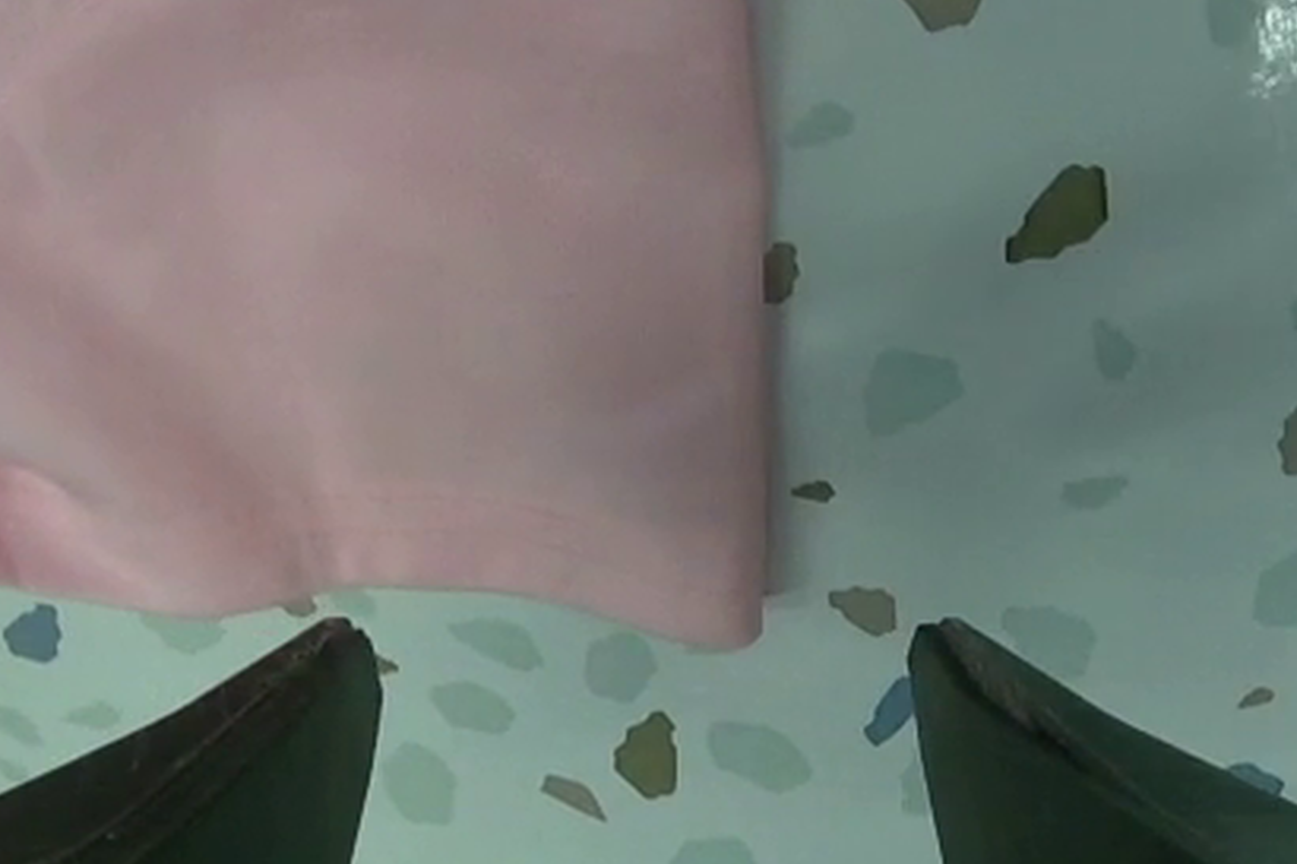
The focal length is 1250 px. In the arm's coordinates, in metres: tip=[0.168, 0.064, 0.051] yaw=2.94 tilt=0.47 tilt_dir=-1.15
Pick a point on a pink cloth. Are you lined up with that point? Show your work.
Pink cloth: pixel (229, 112)
Spot straight below the gripper: (725, 484)
Error right in the image ~ -0.076 m
Error up in the image ~ 0.050 m
Image right, in the arm's axes = (cos(yaw), sin(yaw)) = (cos(2.94), sin(2.94)) = (-0.980, 0.200)
Image up, in the arm's axes = (-sin(yaw), cos(yaw)) = (-0.200, -0.980)
Move = error right * image right + error up * image up = -0.076 * (-0.980, 0.200) + 0.050 * (-0.200, -0.980) = (0.064, -0.064) m
Goal = tip + move = (0.168, 0.064) + (0.064, -0.064) = (0.232, 0.000) m
Length of the move = sqrt(0.064**2 + (-0.064)**2) = 0.091 m
Lined up (within 0.02 m)? 0.091 >= 0.02, so no
